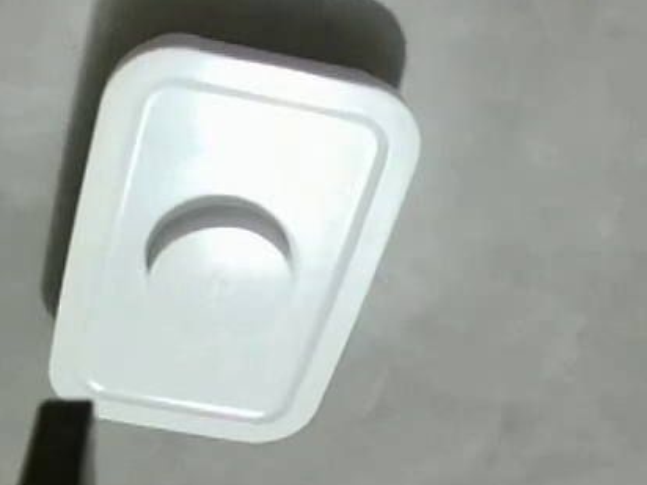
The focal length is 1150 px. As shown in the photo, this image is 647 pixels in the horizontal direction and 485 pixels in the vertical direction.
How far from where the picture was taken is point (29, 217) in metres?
0.425

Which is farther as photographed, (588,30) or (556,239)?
(556,239)

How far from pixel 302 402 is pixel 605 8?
179 mm

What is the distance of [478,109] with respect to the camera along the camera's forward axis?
0.413m

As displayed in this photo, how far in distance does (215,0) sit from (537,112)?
0.119m

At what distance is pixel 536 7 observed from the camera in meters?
0.393

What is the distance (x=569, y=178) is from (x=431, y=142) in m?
0.054

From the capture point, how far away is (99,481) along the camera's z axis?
504 millimetres

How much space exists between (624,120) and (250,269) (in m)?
0.141

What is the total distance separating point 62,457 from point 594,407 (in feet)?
1.299

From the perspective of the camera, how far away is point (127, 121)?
0.375 m

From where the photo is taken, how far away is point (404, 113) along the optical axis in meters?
0.377

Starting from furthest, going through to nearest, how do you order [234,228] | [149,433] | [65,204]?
[149,433]
[65,204]
[234,228]

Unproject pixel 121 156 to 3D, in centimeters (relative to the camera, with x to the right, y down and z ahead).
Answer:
(-6.8, -2.9, 38.2)

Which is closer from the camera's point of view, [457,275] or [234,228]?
[234,228]

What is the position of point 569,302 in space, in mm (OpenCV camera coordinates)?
(95, 24, 464)

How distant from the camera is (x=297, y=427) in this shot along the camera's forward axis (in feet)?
1.488

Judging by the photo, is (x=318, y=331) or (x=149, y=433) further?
(x=149, y=433)

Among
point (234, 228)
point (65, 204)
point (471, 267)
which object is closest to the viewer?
point (234, 228)

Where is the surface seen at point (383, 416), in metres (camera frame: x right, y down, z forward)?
(0.025, 0.074, 0.492)

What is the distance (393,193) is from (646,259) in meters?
0.119

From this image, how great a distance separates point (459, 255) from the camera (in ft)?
1.466

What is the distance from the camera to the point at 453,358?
0.476 m
